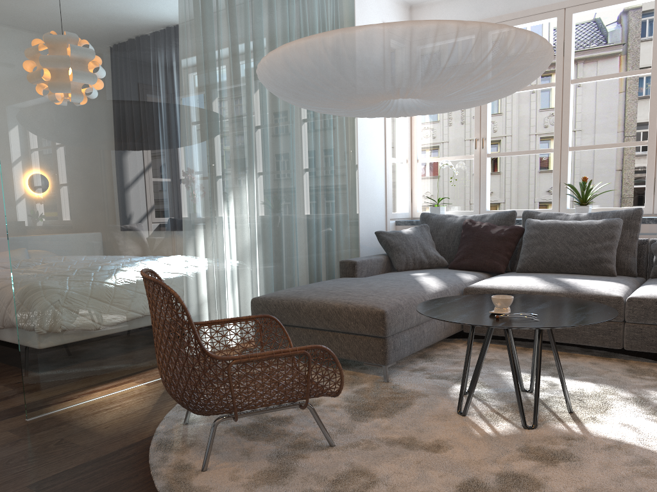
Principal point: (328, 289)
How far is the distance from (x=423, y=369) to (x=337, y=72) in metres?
1.67

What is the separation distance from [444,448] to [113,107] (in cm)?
229

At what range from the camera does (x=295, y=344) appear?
3.35 metres

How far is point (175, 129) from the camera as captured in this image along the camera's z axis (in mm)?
3206

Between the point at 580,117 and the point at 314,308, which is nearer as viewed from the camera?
the point at 314,308

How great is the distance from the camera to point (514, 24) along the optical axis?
4771 mm

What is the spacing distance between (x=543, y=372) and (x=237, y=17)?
2806mm

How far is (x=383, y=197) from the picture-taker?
5106mm

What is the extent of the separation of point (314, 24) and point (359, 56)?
6.96ft

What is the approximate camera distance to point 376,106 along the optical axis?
3.02 m

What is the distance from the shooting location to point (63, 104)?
2.67 meters

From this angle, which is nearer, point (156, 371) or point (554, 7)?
point (156, 371)

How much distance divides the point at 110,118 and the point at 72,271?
0.80 metres

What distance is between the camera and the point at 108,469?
2.09 meters

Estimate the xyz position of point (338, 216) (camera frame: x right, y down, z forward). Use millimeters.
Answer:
(80, -582, 4556)

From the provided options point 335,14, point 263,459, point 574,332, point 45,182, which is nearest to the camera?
point 263,459

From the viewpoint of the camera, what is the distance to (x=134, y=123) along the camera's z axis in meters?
2.99

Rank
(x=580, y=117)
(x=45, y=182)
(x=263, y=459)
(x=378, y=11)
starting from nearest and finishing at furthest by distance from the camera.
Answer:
(x=263, y=459) < (x=45, y=182) < (x=378, y=11) < (x=580, y=117)

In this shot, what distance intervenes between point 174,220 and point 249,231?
0.62 m

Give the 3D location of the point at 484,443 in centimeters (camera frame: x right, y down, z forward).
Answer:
(61, 60, 220)

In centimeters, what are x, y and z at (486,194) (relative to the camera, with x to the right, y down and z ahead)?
(142, -85, 510)

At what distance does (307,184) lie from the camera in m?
4.21
